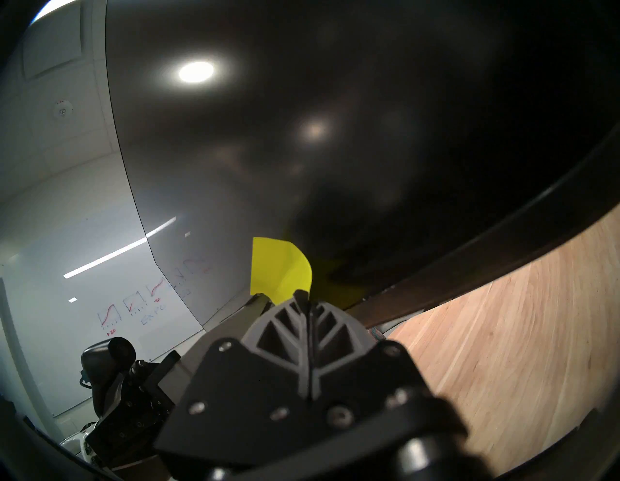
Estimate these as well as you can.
**Question:** Along the viewing direction, how far away is pixel (292, 171) in millimetres? Reply in plain English.
**Answer:** The image puts pixel (292, 171) at a depth of 104mm.

**Question:** Given pixel (273, 374) and pixel (110, 88), return the one farther from the camera. Reply in plain English.
**Answer:** Ranking pixel (273, 374) and pixel (110, 88) by depth, the farther comes out as pixel (110, 88).

**Question:** Seen from the camera, which is farther off, pixel (270, 288) or pixel (163, 298)? Reply in plain English.
**Answer:** When pixel (270, 288) and pixel (163, 298) are compared by camera distance, the farther is pixel (163, 298).

**Question:** What's the z-distance of pixel (114, 164) from the camera in millimetres? Reply in plain English.
**Answer:** Pixel (114, 164) has a depth from the camera of 1955mm.

**Question:** How far from the camera would you say pixel (267, 105) is in millimetres? Reply in plain English.
**Answer:** The camera sees pixel (267, 105) at a depth of 96mm.

